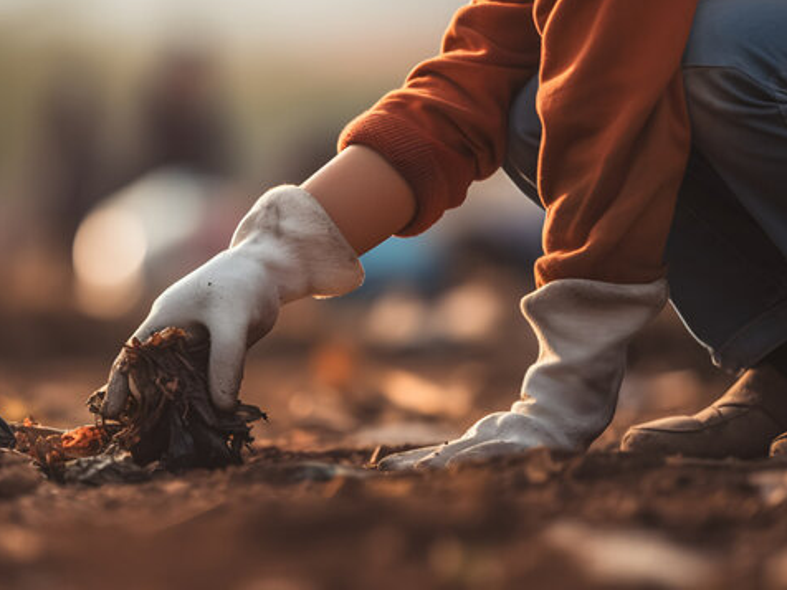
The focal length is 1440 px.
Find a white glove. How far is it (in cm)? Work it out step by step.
Position in the image: (558, 372)
Edge pixels: (382, 468), (660, 280)
Size in pixels = √((660 - 382)² + (468 - 280)²) = 336 px
Actual size ≈ 20.9 cm
Depth = focal length · actual size / size in pixels = 1440 · 20.9 / 336 = 89.6 cm
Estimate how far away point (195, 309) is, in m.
0.90
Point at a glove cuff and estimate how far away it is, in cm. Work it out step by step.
Position in the image: (298, 245)
Edge pixels: (250, 209), (352, 290)
Size in pixels = √((352 - 250)² + (290 - 209)²) = 130 px
Actual size ≈ 8.4 cm
Depth = focal length · actual size / size in pixels = 1440 · 8.4 / 130 = 93.0 cm
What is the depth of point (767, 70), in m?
0.88
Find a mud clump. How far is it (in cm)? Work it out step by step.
Position in the image: (176, 405)
Edge pixels: (124, 346), (225, 465)
Size in pixels = √((225 - 124)² + (465 - 346)²) = 156 px
Actual size ≈ 9.6 cm
Depth = focal length · actual size / size in pixels = 1440 · 9.6 / 156 = 88.6 cm
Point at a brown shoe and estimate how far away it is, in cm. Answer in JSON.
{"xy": [738, 418], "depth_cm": 97.6}
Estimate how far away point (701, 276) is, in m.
1.00
